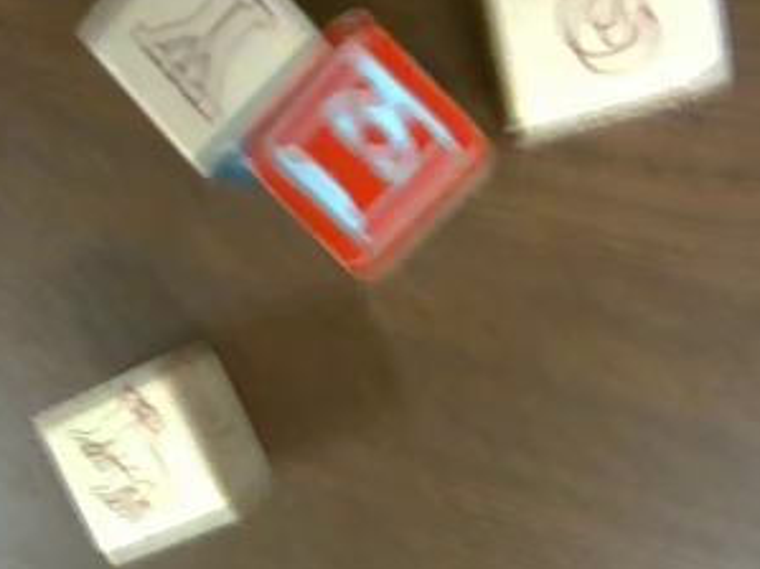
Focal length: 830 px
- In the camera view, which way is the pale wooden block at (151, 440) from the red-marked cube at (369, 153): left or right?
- left
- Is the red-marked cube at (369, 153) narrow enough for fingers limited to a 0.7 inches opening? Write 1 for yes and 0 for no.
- 0
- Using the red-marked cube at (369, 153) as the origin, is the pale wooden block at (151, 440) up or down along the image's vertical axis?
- down
